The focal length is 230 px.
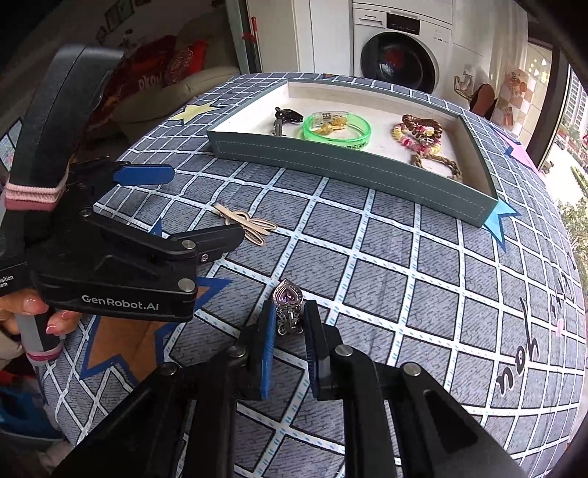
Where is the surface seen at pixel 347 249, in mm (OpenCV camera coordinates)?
(41, -1, 151)

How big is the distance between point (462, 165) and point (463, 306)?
0.181m

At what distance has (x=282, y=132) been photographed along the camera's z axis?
0.243 meters

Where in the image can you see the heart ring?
(287, 300)

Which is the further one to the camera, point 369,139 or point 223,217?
point 369,139

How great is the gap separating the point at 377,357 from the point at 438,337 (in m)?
0.043

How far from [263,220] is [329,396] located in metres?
0.134

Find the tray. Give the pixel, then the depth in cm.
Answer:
[352,165], 17.1 cm

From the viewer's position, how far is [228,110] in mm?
327

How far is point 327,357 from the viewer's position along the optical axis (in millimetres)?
71

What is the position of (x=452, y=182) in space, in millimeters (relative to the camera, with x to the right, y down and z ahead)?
(127, -53, 134)

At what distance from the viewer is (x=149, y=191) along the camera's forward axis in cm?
21.5

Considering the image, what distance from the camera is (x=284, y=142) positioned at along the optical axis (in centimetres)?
18.0

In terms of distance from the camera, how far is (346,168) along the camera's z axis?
0.578 feet

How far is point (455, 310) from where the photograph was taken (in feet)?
0.382

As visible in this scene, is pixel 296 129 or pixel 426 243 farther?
pixel 296 129

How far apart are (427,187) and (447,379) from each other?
141 millimetres

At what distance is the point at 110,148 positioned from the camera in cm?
156.4
